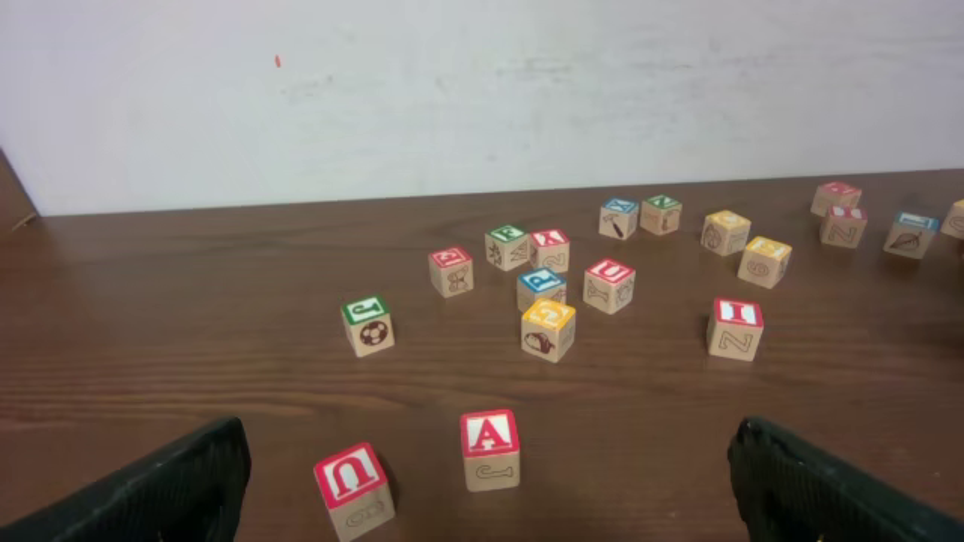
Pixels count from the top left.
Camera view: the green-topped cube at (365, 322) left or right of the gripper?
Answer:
left
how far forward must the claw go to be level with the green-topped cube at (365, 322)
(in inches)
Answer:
9.1 in
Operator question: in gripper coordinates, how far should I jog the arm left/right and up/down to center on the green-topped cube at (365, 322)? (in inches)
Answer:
3.4 in to the left, then 4.6 in down
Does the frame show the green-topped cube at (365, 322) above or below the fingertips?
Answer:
above
